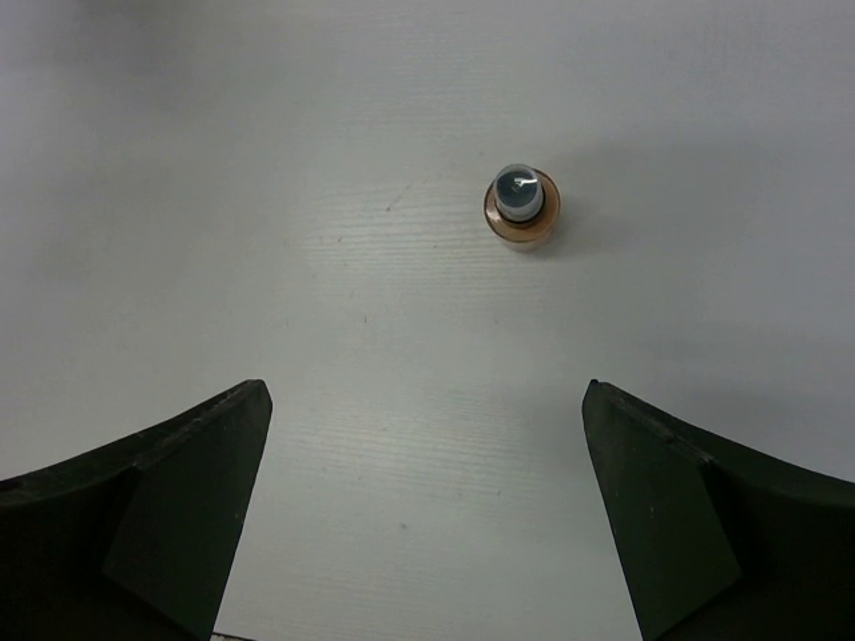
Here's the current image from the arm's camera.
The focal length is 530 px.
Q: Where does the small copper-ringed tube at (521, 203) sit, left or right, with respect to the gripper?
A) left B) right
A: B)
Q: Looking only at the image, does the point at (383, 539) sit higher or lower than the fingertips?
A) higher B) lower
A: B)
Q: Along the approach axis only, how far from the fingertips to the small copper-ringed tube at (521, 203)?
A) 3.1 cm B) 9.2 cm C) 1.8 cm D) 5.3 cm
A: B)
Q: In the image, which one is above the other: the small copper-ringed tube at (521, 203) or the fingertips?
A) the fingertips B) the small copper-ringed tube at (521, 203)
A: B)
